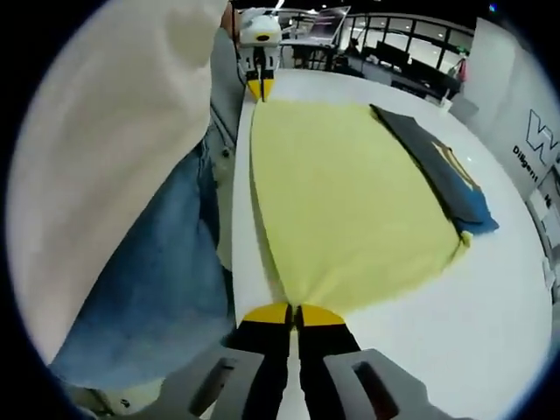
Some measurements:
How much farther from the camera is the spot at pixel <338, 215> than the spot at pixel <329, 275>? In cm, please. roughly 3.7cm
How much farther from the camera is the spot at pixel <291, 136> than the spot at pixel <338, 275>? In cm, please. roughly 11.1cm
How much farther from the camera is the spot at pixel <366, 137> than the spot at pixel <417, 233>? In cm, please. roughly 10.1cm
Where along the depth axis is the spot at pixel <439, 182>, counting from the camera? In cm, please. roughly 22.7cm
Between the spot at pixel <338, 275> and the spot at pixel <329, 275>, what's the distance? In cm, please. roughly 0.8cm
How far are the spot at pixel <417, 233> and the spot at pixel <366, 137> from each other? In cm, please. roughly 18.5cm
